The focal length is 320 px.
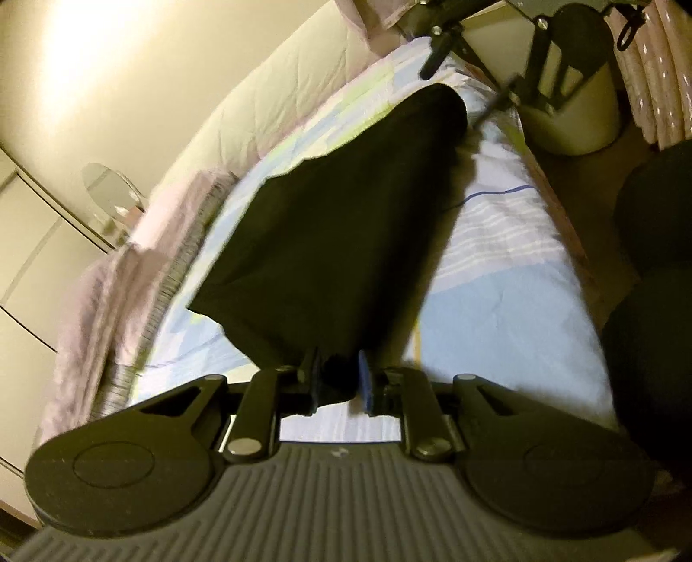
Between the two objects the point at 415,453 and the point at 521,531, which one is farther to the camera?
the point at 415,453

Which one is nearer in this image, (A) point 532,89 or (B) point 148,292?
(A) point 532,89

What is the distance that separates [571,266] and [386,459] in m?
0.146

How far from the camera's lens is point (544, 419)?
6.5 centimetres

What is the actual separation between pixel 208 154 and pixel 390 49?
780mm

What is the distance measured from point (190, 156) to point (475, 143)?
1.255m

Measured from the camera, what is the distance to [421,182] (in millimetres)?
206

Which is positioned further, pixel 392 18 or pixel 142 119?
pixel 142 119

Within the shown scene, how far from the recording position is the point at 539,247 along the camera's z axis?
0.159m

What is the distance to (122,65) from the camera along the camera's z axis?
3.034 feet

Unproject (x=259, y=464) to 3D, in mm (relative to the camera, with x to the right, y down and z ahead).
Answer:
(-18, 36, 58)

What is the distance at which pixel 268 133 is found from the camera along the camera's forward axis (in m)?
1.016

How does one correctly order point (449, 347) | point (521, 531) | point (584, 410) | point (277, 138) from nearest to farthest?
point (521, 531) < point (584, 410) < point (449, 347) < point (277, 138)

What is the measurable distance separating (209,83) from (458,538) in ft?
4.737

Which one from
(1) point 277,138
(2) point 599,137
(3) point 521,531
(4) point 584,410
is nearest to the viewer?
(3) point 521,531

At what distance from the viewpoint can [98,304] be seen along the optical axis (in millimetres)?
590

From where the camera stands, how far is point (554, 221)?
0.553 feet

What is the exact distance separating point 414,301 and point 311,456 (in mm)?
145

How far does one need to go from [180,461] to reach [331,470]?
0.103 ft

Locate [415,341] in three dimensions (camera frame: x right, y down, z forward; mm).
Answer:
(40, 30, 180)

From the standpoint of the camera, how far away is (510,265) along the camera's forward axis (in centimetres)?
16.5

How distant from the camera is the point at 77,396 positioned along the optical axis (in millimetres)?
466

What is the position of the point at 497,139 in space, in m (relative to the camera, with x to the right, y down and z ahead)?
(0.132, -0.130, 0.238)
